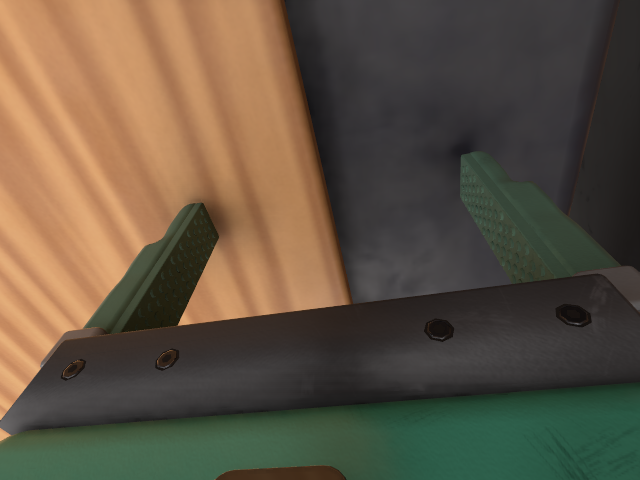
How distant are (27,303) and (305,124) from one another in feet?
0.638

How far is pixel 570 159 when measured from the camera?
0.507ft

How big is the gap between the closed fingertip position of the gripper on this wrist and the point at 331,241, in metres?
0.023

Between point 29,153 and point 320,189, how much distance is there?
12.3cm

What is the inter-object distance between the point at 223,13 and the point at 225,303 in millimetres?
138

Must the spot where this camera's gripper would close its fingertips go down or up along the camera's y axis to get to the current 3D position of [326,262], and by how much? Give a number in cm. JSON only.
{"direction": "down", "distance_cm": 2.9}

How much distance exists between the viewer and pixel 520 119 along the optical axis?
0.473 feet

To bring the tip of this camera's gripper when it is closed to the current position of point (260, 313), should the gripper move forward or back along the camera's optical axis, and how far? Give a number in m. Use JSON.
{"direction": "forward", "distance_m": 0.045}

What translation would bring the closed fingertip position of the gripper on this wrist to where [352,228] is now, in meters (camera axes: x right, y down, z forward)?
(0.013, 0.012, 0.028)

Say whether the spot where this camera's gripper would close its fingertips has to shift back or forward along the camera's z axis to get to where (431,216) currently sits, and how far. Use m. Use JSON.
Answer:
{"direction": "forward", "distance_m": 0.022}

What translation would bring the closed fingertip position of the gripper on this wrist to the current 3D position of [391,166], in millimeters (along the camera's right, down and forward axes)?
(29, -16, 7)

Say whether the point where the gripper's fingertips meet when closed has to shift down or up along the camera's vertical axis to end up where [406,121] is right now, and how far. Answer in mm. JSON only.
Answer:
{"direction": "up", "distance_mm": 32}

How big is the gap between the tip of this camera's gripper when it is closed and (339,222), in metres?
0.028

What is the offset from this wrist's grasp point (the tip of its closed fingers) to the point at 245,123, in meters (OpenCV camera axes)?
(-0.033, -0.027, -0.018)

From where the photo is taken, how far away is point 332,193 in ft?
0.551

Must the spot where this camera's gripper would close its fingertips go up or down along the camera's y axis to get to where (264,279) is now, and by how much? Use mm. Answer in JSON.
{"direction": "down", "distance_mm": 39}

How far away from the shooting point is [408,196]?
0.549ft

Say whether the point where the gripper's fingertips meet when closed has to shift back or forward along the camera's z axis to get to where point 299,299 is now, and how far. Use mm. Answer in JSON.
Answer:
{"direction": "forward", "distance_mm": 38}

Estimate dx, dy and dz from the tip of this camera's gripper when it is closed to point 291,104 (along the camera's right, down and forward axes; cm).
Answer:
(-1.5, -3.3, -2.3)

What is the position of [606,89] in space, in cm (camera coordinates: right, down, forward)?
(21.0, -11.0, 25.2)
